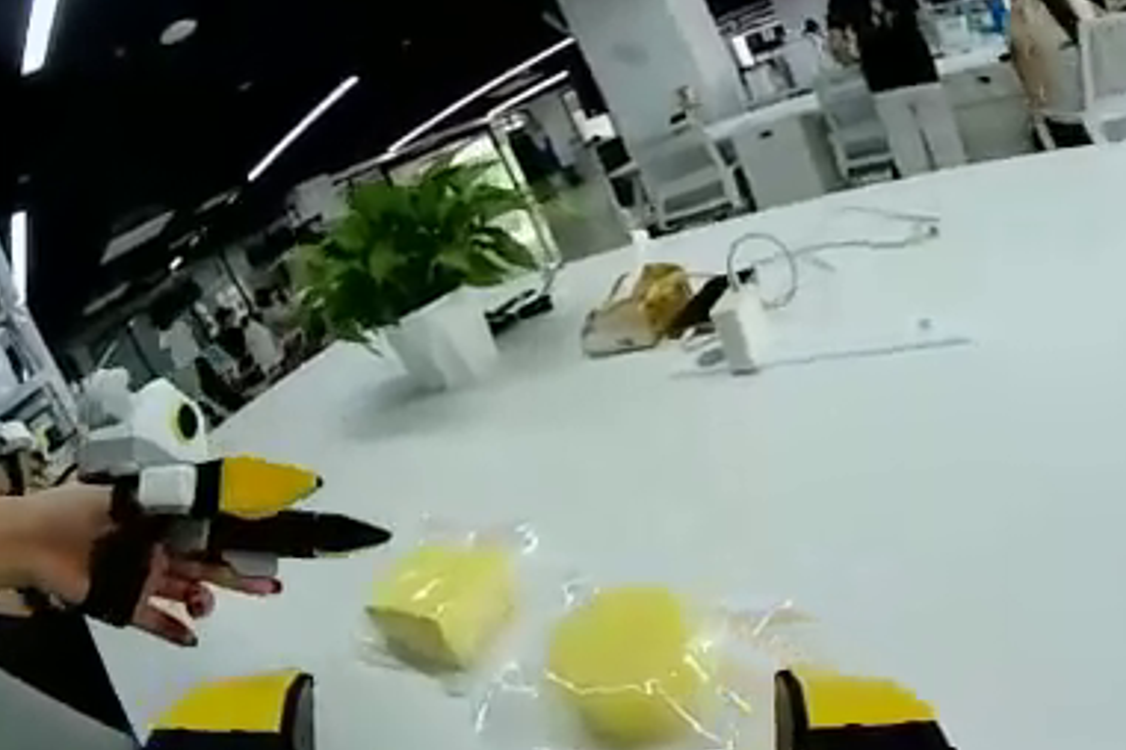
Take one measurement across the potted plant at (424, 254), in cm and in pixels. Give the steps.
True size ≈ 29.3 cm
Opposite edges: (383, 339), (468, 164)
Apparent size = √((468 - 383)² + (339 - 164)²) = 195 px
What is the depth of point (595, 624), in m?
0.30
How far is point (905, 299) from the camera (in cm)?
52.4
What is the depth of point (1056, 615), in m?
0.20
